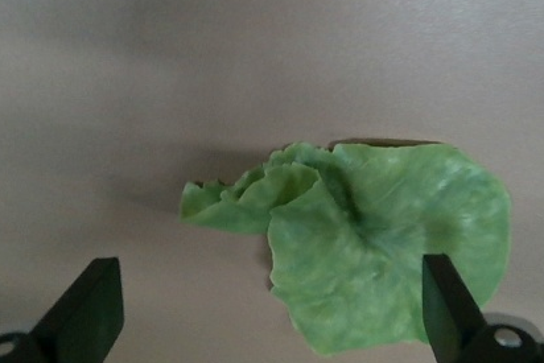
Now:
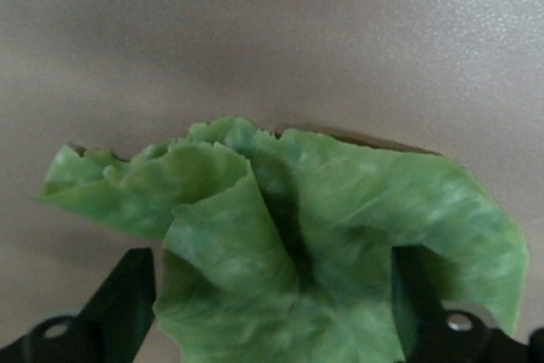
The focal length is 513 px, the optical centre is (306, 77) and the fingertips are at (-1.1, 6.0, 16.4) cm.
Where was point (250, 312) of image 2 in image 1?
[333, 269]
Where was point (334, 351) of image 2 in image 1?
[393, 286]
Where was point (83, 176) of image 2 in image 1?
[206, 200]
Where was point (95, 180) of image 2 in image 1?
[216, 202]
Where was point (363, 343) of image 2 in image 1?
[411, 277]
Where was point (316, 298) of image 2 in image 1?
[375, 251]
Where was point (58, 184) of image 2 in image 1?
[189, 208]
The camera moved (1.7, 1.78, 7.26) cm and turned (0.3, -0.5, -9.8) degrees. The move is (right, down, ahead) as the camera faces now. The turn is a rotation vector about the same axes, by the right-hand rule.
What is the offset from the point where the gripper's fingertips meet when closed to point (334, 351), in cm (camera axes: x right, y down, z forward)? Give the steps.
In image 1: (393, 286)
Lens distortion: small
Without the rotation = (393, 286) rotated by (-0.3, 0.5, 9.8) degrees = (361, 302)
Shift in y = 302 - 351 = -49 px
Pixels from centre = 302 - 77 = 225 px
Depth = (focal length × move down - pixels from centre × move ahead) / shift = (513 × 1.78 - 225 × 7.26) / (-49) = (913.14 - 1633.5) / (-49) = -720.36 / (-49) = 14.7 cm
Right of the camera = (x - centre x) × depth / focal length = (334 - 306) × 14.7 / 513 = 0.8 cm
Down from the camera = (y - centre y) × depth / focal length = (351 - 77) × 14.7 / 513 = 7.9 cm
Offset = (right, down, depth) - fingertips = (0.8, 7.9, 14.7) - (-1.1, 6.0, 16.4) = (1.9, 1.9, -1.7) cm
If I closed now, would that point be between the fingertips? maybe
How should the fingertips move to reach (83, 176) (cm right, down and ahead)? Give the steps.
In image 1: (206, 200)
Lens distortion: small
Without the rotation = (206, 200) rotated by (-0.3, 0.5, 9.8) degrees = (191, 184)
Shift in x = 191 - 83 = 108 px
Pixels from centre = 191 - 306 = -115 px
Depth = (focal length × move right - pixels from centre × move ahead) / shift = (513 × 1.7 - (-115) × 7.26) / 108 = (872.1 - (-834.9)) / 108 = 1707 / 108 = 15.8 cm
Right of the camera = (x - centre x) × depth / focal length = (83 - 306) × 15.8 / 513 = -6.9 cm
Down from the camera = (y - centre y) × depth / focal length = (176 - 77) × 15.8 / 513 = 3.0 cm
Offset = (right, down, depth) - fingertips = (-6.9, 3.0, 15.8) - (-1.1, 6.0, 16.4) = (-5.8, -3.0, -0.6) cm
If I closed now, would that point be between the fingertips? no
